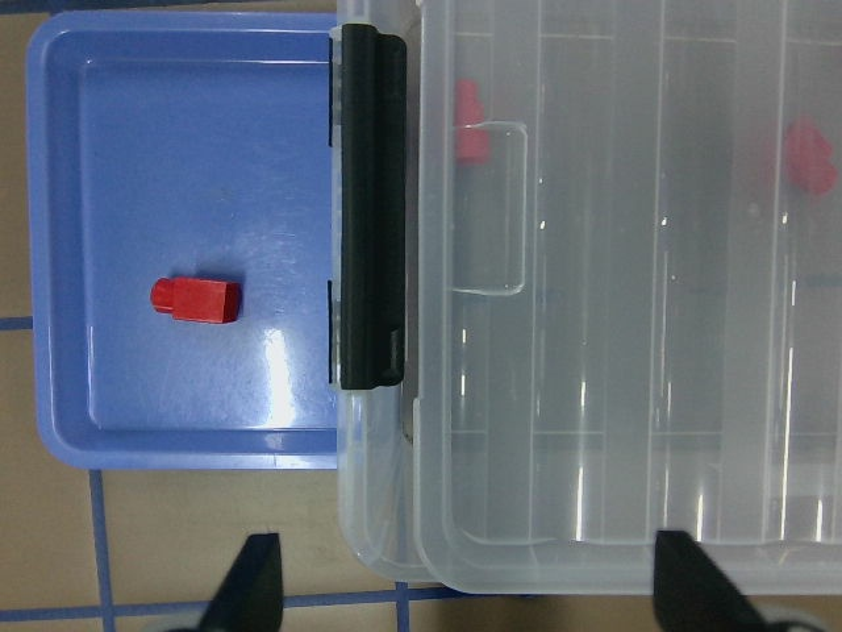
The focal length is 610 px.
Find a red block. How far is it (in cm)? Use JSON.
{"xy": [195, 298], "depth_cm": 45.1}
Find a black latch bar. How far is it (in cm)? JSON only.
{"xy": [371, 212], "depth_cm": 30.5}
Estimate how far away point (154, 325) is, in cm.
47.5
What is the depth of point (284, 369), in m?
0.48
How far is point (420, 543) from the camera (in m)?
0.31
